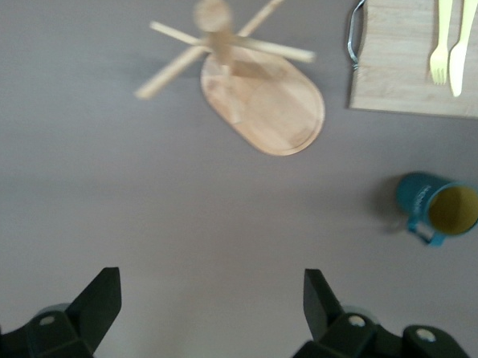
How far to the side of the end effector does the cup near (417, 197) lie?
From here, 29.4 centimeters right.
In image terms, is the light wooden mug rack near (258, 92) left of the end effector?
Nope.
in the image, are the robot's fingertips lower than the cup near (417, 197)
Yep.
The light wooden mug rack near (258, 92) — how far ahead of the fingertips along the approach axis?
Around 35.4 centimeters forward.
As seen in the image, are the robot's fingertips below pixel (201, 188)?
Yep.
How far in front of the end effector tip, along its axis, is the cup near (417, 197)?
31.0 centimeters.
